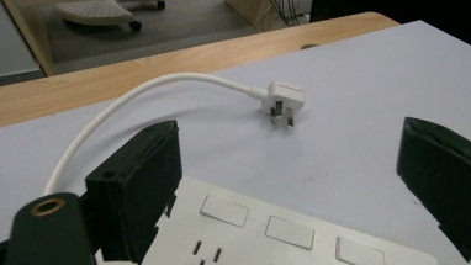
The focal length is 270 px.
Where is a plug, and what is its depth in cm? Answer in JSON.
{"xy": [284, 101], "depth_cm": 25.3}
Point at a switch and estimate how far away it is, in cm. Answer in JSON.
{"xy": [292, 233], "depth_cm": 16.6}
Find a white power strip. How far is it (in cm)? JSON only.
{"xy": [223, 228], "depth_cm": 16.4}
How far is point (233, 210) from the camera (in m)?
0.173
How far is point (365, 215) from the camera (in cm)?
20.9
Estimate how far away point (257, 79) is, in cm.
31.9
